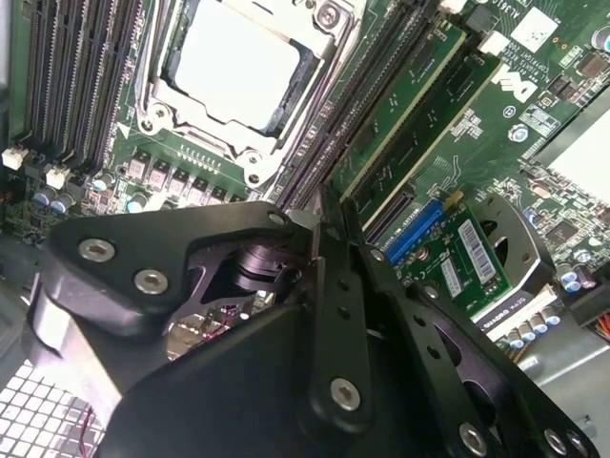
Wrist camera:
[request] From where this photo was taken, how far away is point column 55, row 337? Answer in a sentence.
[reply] The camera sees point column 55, row 337 at a depth of 0.073 m.
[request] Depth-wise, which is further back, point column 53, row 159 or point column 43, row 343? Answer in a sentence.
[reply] When point column 53, row 159 and point column 43, row 343 are compared by camera distance, the farther is point column 53, row 159.
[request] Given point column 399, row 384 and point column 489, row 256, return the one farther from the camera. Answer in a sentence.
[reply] From the camera's viewpoint, the farther of point column 399, row 384 and point column 489, row 256 is point column 489, row 256.
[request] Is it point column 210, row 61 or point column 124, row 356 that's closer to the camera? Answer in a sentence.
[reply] Between point column 210, row 61 and point column 124, row 356, the one more in the foreground is point column 124, row 356.
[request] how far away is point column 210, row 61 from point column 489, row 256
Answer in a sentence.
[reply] From point column 489, row 256 to point column 210, row 61 it is 0.134 m.
